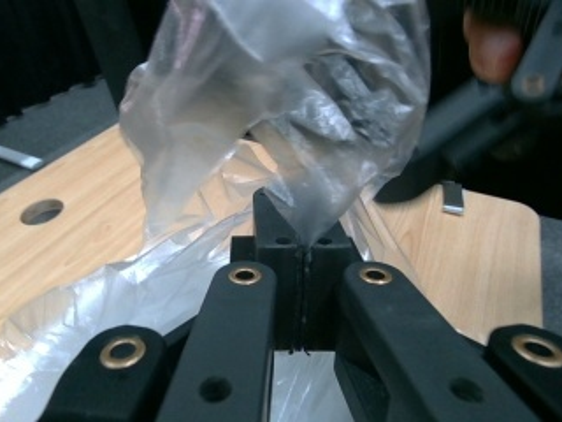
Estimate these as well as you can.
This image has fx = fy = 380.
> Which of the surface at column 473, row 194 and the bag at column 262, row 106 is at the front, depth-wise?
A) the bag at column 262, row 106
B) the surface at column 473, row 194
A
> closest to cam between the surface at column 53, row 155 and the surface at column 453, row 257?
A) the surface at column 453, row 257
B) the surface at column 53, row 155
A
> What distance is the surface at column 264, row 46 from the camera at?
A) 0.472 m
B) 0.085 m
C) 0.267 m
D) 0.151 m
B
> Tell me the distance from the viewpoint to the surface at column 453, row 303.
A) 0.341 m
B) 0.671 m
A
